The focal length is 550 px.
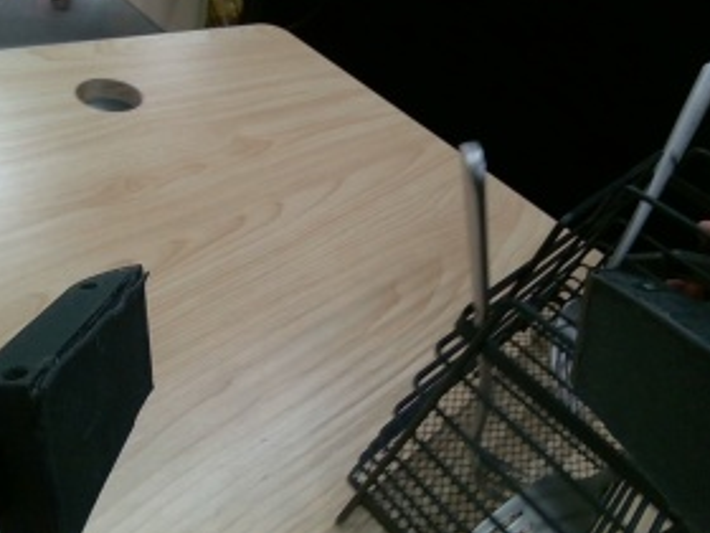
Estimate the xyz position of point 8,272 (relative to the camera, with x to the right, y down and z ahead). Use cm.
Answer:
(-17.9, 0.3, 27.1)

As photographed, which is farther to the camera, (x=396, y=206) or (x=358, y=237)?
(x=396, y=206)

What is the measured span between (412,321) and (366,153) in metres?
0.18

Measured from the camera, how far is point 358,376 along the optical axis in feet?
0.98

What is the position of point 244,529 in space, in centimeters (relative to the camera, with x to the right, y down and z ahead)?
(-4.6, 10.8, 22.3)

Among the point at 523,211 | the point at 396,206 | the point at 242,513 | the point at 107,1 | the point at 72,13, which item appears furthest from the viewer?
the point at 107,1

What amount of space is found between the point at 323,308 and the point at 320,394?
6.0 cm

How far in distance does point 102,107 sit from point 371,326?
262mm

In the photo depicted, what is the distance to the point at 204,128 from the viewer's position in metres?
0.42

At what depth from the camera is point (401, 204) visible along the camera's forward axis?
0.43 m

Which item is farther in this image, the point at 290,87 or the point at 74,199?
the point at 290,87

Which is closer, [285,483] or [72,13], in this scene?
[285,483]

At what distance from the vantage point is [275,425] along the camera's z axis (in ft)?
0.86

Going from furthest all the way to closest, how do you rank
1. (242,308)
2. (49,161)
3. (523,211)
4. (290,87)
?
(290,87)
(523,211)
(49,161)
(242,308)

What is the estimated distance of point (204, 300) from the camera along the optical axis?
300 mm

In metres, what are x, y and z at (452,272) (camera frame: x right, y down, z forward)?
(0.067, 0.004, 0.389)

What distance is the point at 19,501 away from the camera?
6.4 cm

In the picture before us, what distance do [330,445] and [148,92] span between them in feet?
1.05

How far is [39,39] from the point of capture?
170.5 cm

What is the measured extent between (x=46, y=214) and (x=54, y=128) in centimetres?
9.1

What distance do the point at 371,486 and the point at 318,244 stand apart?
0.17 meters

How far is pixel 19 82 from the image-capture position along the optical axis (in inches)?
15.30

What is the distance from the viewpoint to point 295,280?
0.34 meters
